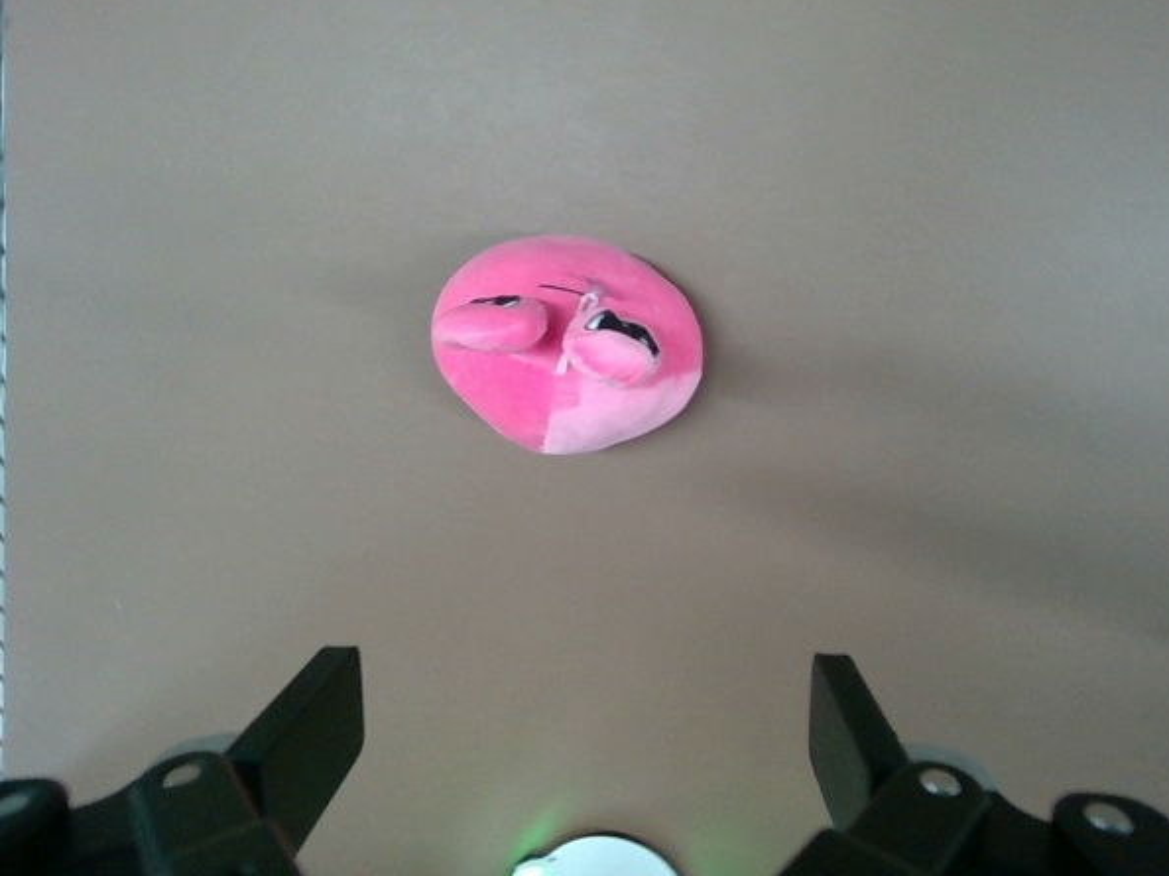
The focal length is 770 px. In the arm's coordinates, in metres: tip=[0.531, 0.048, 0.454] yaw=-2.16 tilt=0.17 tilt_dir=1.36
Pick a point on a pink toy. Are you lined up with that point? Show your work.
Pink toy: at (571, 345)
Going straight down, the gripper lands at: (711, 406)
Offset right in the image ≈ -0.064 m
Offset up in the image ≈ 0.061 m
Image right, in the arm's axes = (cos(yaw), sin(yaw)) = (cos(-2.16), sin(-2.16)) = (-0.556, -0.831)
Image up, in the arm's axes = (-sin(yaw), cos(yaw)) = (0.831, -0.556)
Move = offset right × image right + offset up × image up = -0.064 × (-0.556, -0.831) + 0.061 × (0.831, -0.556) = (0.086, 0.019) m
New position = tip + move = (0.531, 0.048) + (0.086, 0.019) = (0.617, 0.067) m
Length of the move = √(0.086² + 0.019²) = 0.088 m
Lined up (within 0.02 m)? 0.088 ≥ 0.02, so no
